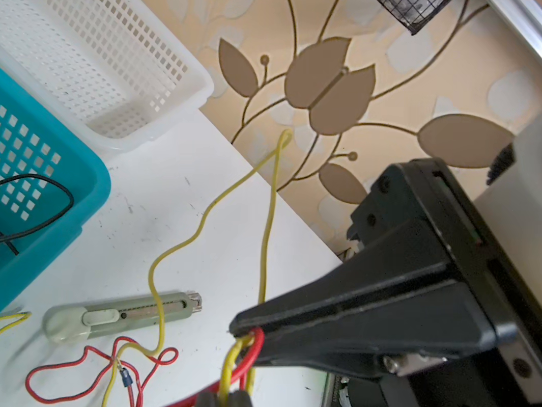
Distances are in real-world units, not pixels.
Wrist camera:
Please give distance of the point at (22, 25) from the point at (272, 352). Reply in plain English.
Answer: distance from the point at (22, 25) to the point at (272, 352) is roughly 53.0 centimetres
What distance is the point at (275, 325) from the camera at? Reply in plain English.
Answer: The camera is separated from the point at (275, 325) by 11.8 centimetres.
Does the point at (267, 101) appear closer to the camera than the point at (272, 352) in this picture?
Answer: no
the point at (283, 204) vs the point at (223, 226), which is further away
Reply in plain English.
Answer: Between the point at (283, 204) and the point at (223, 226), the more distant from the lens is the point at (283, 204).
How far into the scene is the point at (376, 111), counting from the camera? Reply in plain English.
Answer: In this image, the depth of the point at (376, 111) is roughly 62.0 centimetres.
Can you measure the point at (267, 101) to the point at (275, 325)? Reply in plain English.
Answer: The point at (275, 325) lies at a distance from the point at (267, 101) of about 58.7 centimetres.
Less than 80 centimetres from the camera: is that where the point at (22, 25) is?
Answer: yes
